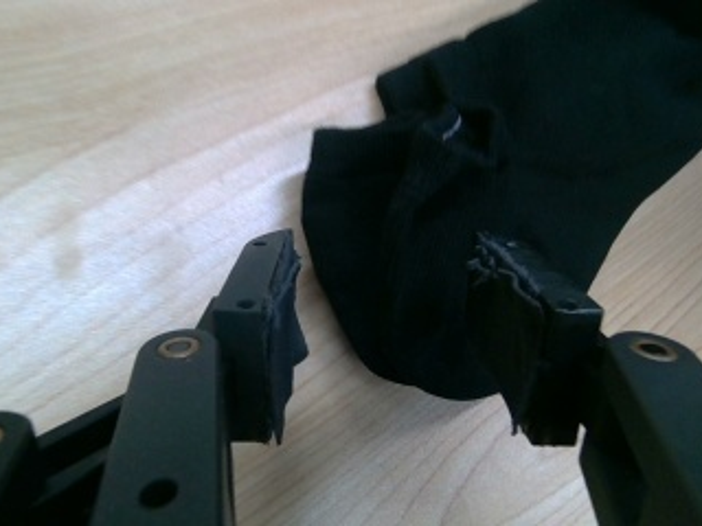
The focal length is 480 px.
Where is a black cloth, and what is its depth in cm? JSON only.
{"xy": [556, 110], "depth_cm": 16.0}
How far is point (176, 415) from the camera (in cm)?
5.8
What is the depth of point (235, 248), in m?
0.124
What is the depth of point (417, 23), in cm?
16.0
